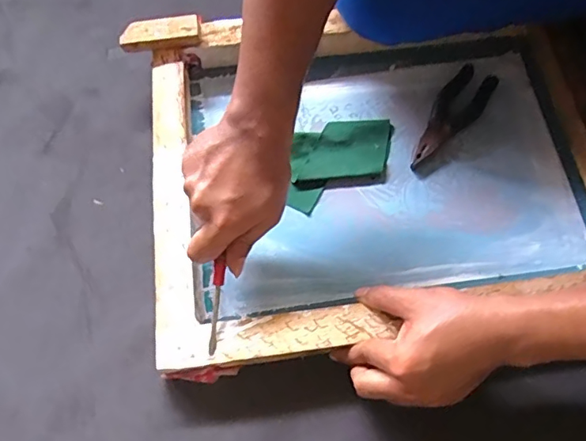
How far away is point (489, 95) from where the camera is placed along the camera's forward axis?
0.57 meters

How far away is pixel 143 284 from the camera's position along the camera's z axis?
52.1cm

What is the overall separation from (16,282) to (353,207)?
0.34m

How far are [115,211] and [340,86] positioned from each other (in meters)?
0.28

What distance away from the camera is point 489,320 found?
40.1 centimetres

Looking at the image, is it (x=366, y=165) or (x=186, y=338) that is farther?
(x=366, y=165)

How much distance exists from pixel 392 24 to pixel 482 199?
199 mm

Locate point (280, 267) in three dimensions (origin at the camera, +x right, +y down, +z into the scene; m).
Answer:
(-0.012, 0.046, 0.518)

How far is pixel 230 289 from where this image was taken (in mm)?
508

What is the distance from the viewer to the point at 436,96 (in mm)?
573

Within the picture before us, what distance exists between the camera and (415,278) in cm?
50.7

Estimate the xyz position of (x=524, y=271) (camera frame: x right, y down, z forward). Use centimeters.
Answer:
(22.9, 5.0, 50.3)

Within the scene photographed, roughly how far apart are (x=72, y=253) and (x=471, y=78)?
46.5 cm

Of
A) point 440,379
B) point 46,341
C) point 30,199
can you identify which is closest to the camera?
point 440,379

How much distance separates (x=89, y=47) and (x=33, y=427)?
1.360ft

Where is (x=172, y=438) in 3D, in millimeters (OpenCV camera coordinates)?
(-105, 191, 464)

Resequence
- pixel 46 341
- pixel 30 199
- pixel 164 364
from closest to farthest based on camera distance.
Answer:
1. pixel 164 364
2. pixel 46 341
3. pixel 30 199

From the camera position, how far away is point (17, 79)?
61.1cm

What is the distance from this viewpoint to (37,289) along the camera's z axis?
52.1cm

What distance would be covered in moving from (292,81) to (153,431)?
0.33m

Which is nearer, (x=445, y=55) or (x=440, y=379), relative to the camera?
(x=440, y=379)

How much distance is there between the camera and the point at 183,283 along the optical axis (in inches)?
18.85
